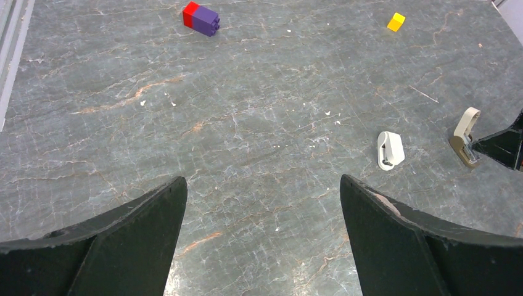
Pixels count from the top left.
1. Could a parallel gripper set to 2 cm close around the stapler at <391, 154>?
No.
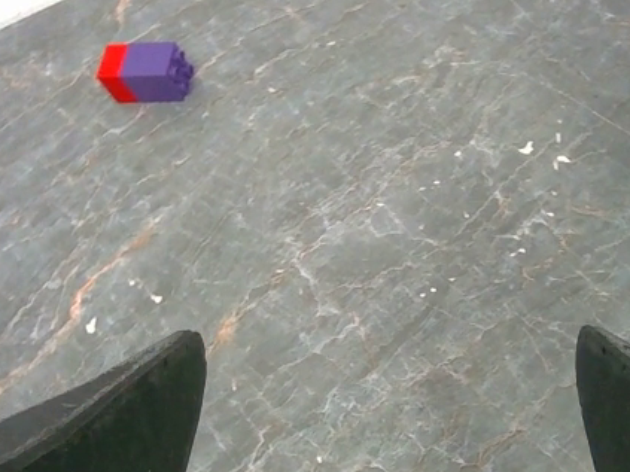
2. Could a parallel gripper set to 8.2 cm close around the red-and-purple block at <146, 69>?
Yes.
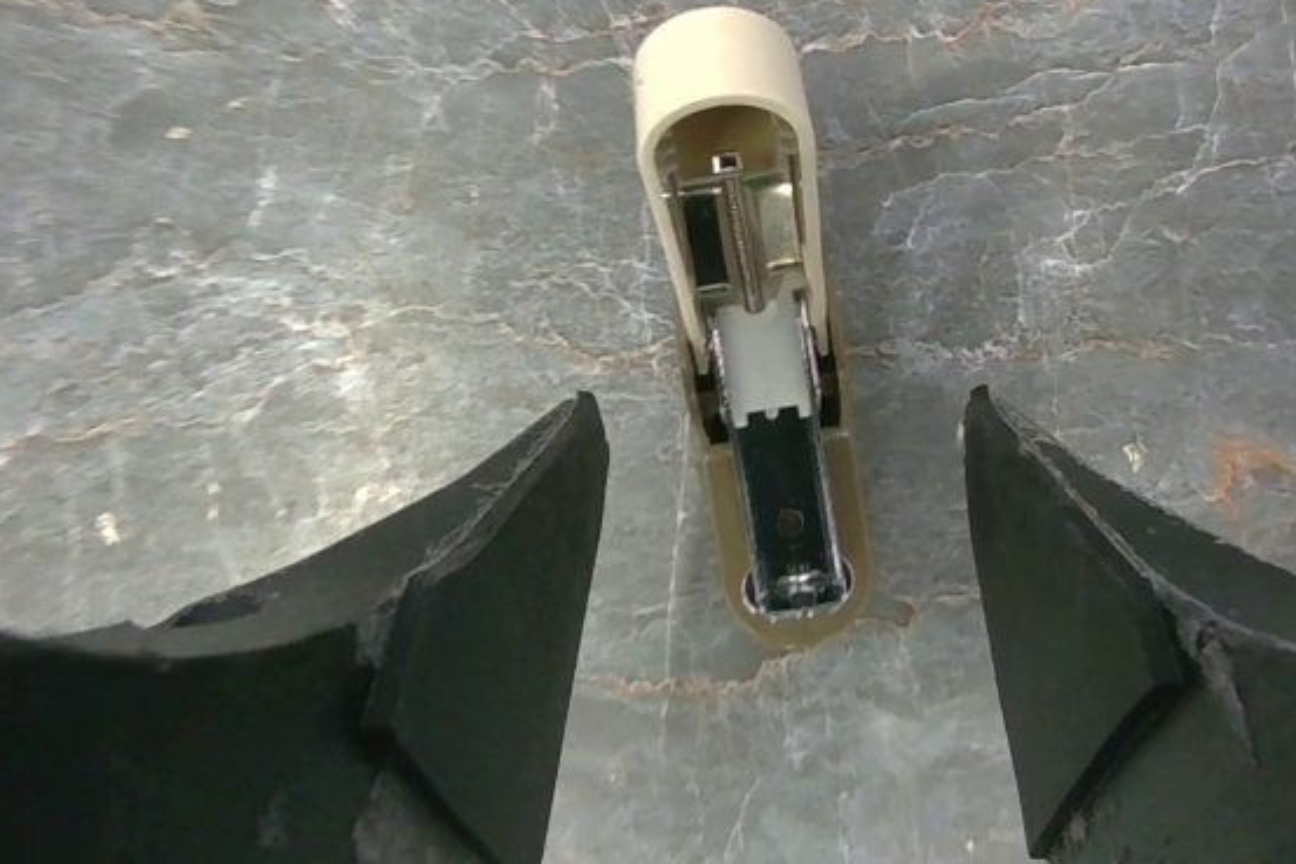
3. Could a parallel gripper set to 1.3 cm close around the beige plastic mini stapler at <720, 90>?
No.
